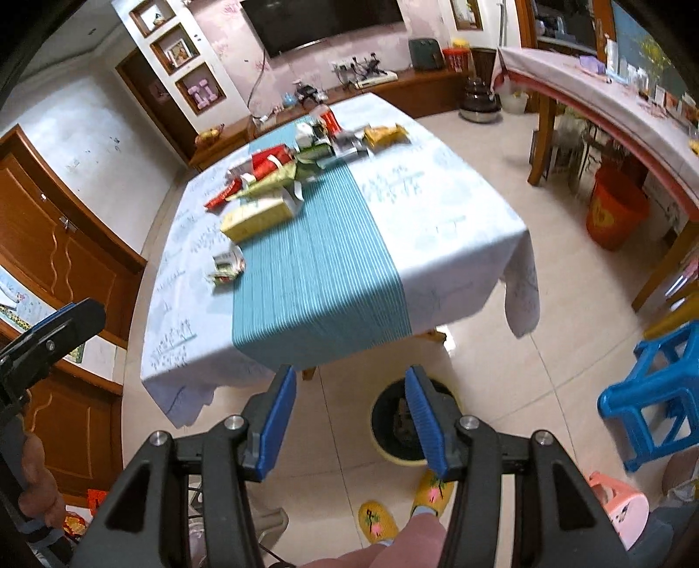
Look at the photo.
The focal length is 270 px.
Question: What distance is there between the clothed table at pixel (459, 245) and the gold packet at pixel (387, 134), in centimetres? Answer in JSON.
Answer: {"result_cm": 27.8}

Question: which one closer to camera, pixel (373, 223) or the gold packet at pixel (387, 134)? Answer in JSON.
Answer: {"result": "pixel (373, 223)"}

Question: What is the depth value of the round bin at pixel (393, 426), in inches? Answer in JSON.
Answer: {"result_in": 28.7}

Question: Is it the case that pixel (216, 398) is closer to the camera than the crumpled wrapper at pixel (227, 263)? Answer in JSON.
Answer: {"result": false}

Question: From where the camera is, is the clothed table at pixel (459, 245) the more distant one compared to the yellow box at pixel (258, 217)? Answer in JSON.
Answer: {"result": false}

